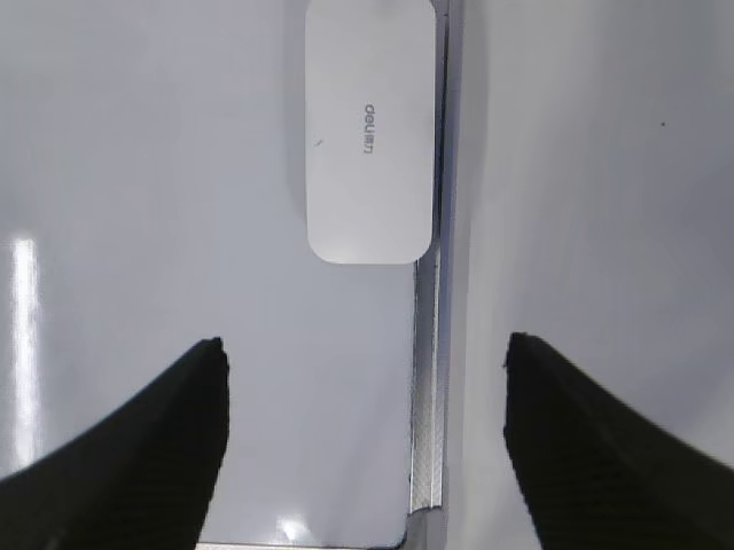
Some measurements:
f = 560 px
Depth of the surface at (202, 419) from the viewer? approximately 10.1 centimetres
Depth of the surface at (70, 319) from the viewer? approximately 32.1 centimetres
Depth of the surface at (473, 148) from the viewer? approximately 30.9 centimetres
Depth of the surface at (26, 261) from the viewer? approximately 31.9 centimetres
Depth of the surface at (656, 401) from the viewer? approximately 32.2 centimetres
